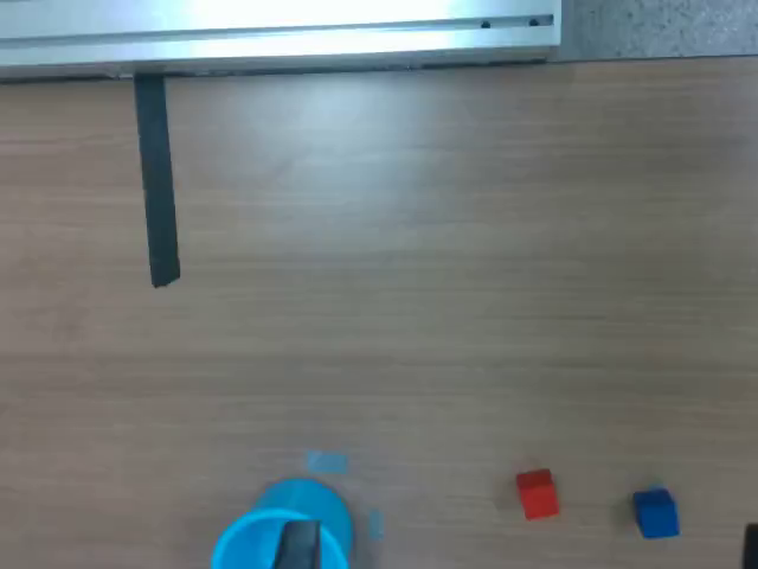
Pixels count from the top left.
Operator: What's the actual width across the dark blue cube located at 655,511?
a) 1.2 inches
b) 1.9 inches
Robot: a)
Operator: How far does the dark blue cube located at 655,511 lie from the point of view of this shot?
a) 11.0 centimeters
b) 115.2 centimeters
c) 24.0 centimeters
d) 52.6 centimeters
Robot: d)
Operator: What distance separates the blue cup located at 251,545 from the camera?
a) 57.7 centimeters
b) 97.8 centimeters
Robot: a)
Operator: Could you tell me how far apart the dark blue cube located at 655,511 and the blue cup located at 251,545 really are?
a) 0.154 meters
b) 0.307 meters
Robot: b)
